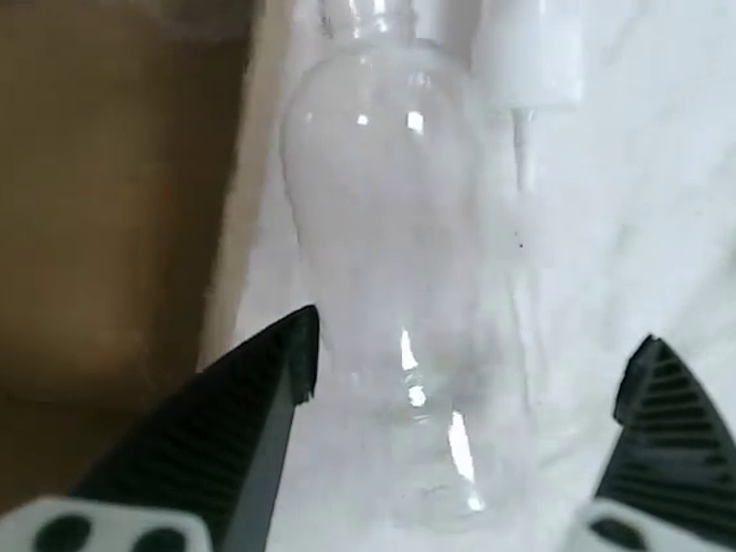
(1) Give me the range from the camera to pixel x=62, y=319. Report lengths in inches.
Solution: 6 in
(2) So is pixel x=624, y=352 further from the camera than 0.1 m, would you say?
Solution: yes
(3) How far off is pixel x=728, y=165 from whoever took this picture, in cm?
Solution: 14 cm
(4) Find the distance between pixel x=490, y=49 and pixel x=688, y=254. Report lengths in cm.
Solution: 7 cm
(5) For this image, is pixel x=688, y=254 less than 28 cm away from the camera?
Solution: yes
